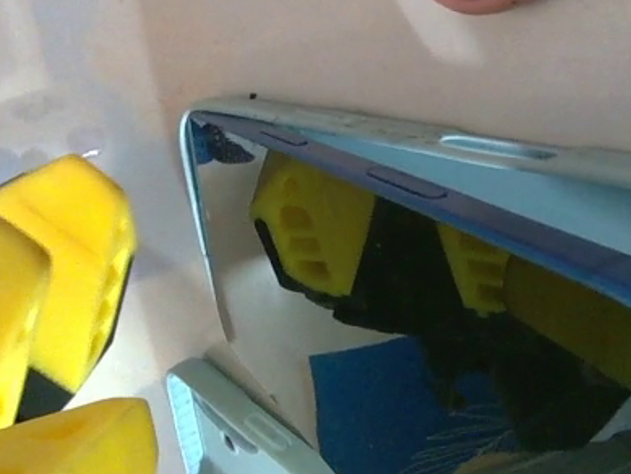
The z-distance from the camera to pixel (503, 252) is 0.101 meters.
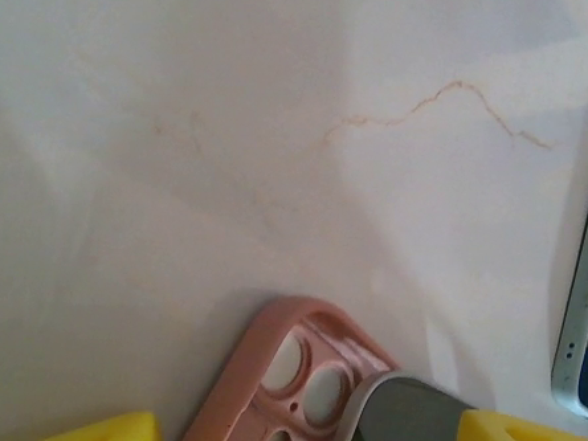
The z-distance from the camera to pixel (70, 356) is 0.088 meters.
